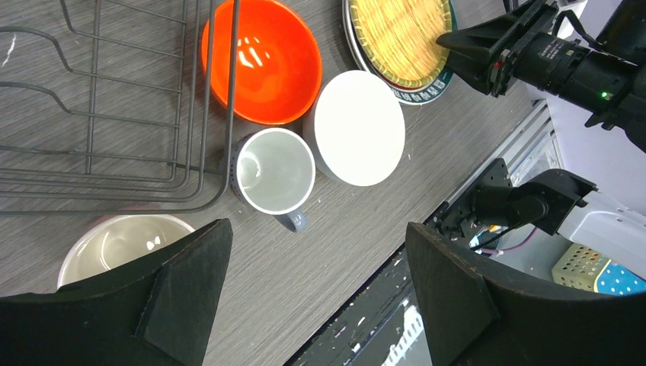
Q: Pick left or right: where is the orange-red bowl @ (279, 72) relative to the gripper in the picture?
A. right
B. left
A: B
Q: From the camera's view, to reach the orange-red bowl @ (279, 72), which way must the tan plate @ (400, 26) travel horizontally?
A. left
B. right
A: A
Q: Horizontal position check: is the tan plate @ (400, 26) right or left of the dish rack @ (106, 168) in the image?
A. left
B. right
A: B
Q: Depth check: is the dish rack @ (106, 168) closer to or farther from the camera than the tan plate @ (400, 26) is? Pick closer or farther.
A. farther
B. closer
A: B
